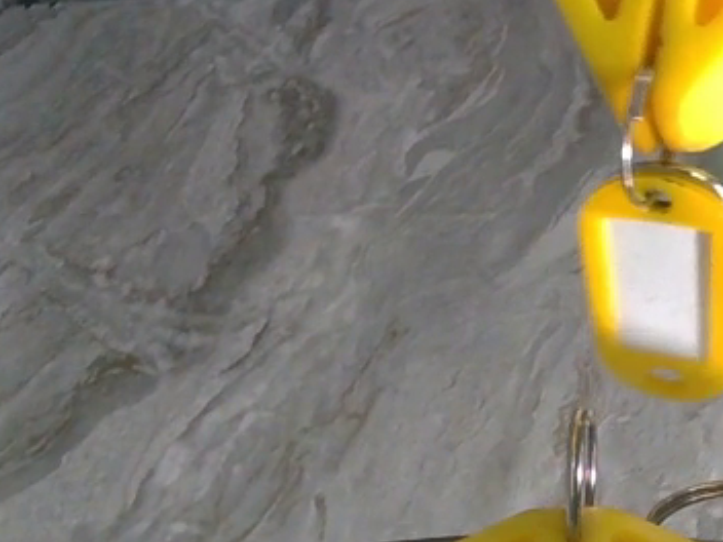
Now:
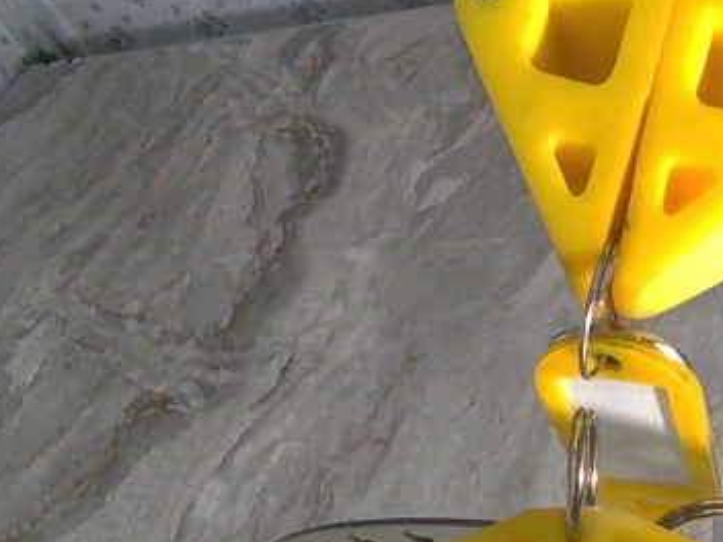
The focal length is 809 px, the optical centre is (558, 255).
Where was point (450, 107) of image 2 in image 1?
[447, 78]
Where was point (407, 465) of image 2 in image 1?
[382, 442]
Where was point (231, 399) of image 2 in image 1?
[200, 363]
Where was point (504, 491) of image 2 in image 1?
[482, 476]
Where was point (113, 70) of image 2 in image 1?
[98, 17]
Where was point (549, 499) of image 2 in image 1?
[530, 488]
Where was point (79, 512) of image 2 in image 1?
[32, 471]
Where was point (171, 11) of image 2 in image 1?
out of view
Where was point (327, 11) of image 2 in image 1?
out of view
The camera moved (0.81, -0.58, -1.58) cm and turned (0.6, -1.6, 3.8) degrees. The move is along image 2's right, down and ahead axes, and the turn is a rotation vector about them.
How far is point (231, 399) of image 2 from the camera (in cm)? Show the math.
In image 1: (200, 363)
Lens distortion: small
Corrected for the turn = (200, 363) rotated by (-0.6, 1.6, -3.8) degrees = (234, 393)
Parallax in y = 393 - 399 = -6 px, too small to triangulate
Depth by eye ≈ 46.8 cm
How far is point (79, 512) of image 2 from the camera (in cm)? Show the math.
In image 1: (32, 471)
Lens distortion: too large to triangulate
Depth by eye ≈ 44.0 cm
